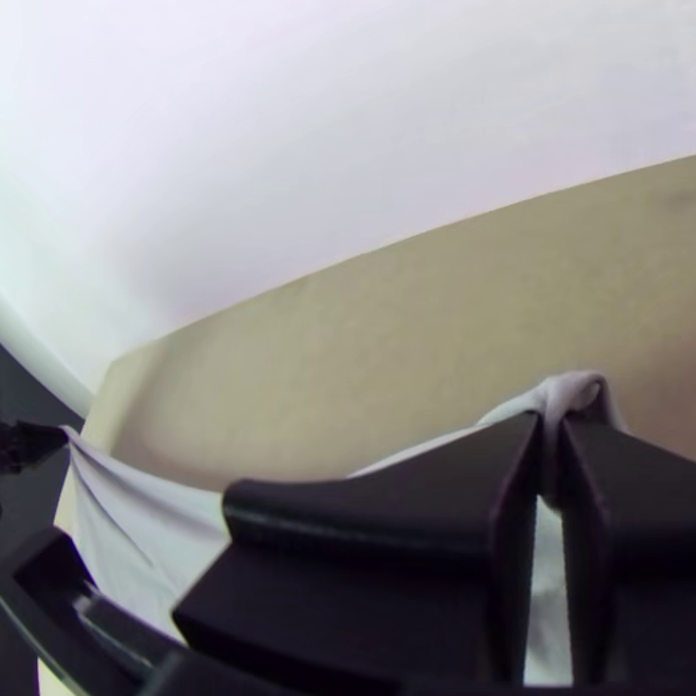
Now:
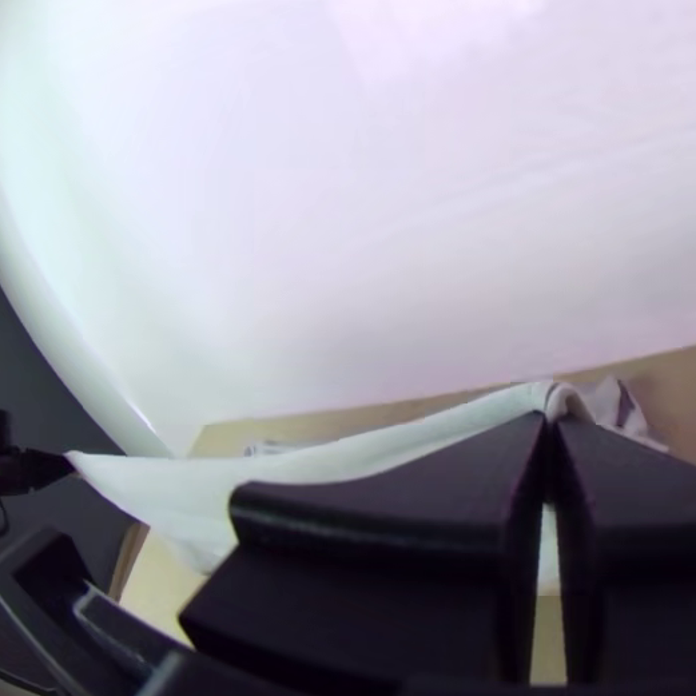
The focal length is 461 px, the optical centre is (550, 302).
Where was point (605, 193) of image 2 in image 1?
out of view
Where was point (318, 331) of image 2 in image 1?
[165, 192]
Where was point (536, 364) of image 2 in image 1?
[481, 189]
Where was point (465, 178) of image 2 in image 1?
out of view
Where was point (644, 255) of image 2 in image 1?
out of view
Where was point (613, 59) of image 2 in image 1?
out of view
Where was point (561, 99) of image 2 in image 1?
out of view
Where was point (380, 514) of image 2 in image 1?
on the gripper
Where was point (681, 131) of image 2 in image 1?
out of view
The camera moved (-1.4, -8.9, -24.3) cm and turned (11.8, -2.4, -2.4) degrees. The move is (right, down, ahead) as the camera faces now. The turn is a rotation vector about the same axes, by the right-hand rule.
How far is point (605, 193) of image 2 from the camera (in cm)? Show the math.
Match in image 1: out of view, so can't triangulate
Depth ~ 43.1 cm
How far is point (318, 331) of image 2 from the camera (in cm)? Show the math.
Match in image 1: (165, 192)
Lens distortion: too large to triangulate
Depth ~ 56.6 cm
